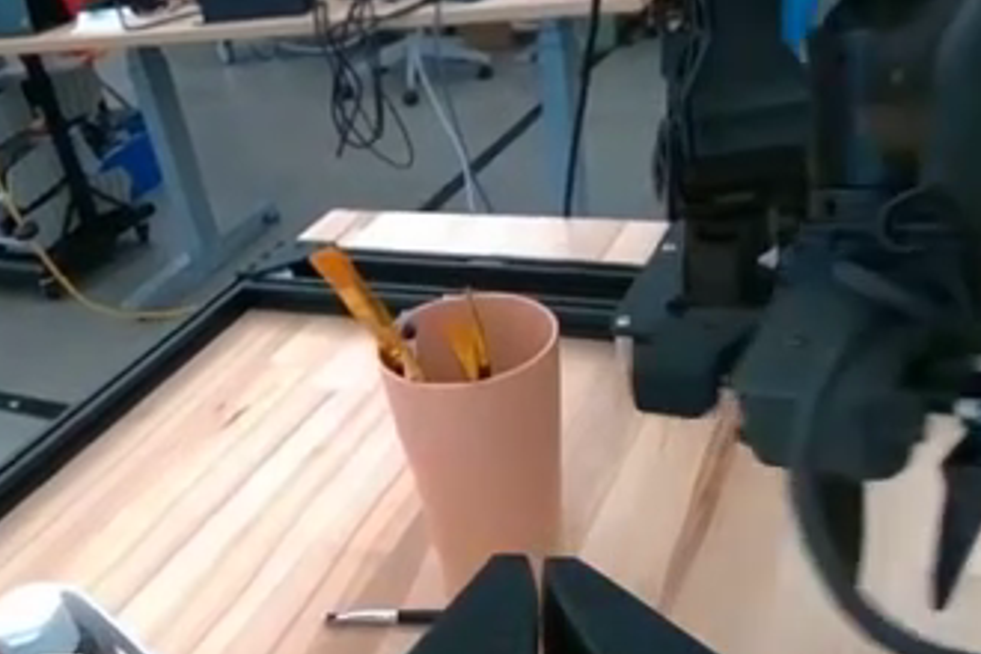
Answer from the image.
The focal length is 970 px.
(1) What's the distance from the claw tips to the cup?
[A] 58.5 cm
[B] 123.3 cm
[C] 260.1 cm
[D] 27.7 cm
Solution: [D]
